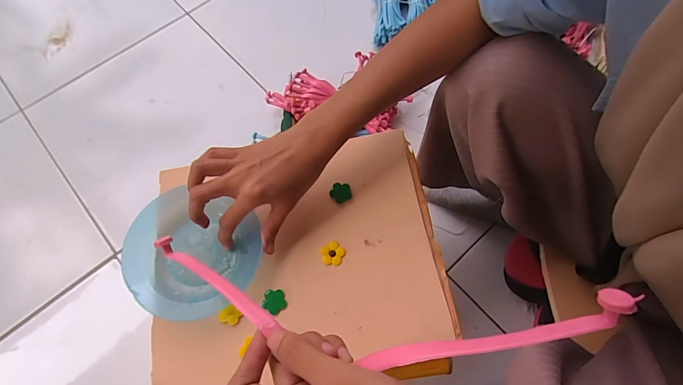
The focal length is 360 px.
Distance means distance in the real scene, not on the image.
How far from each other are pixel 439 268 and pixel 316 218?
0.440 ft

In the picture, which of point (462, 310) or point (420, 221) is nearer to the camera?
point (420, 221)

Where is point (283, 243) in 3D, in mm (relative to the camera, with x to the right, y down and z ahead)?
(-60, 52, 365)

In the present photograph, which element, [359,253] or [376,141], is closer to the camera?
[359,253]

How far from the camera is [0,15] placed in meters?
0.786

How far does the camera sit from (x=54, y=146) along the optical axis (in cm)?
66.5

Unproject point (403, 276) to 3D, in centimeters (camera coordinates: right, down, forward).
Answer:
(6.2, 8.4, 35.5)

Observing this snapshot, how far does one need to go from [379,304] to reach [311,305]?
6.6cm

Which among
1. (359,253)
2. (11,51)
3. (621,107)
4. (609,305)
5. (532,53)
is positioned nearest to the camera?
(609,305)

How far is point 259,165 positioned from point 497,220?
0.455 metres

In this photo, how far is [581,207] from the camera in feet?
1.186

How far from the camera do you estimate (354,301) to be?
0.348 m

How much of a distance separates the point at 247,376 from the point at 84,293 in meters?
0.520

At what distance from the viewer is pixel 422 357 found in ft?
0.558

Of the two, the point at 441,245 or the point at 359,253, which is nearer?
the point at 359,253

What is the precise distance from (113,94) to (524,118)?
0.741 m

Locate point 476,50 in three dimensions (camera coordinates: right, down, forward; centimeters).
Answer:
(12.2, -12.8, 32.1)

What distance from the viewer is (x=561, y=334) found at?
0.534 feet

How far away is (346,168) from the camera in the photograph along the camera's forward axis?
1.294 feet

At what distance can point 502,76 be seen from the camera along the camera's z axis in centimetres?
29.1

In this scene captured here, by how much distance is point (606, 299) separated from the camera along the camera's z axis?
15.9 cm

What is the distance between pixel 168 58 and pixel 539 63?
0.719m

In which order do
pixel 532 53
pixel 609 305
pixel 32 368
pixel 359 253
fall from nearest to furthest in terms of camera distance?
pixel 609 305 < pixel 532 53 < pixel 359 253 < pixel 32 368
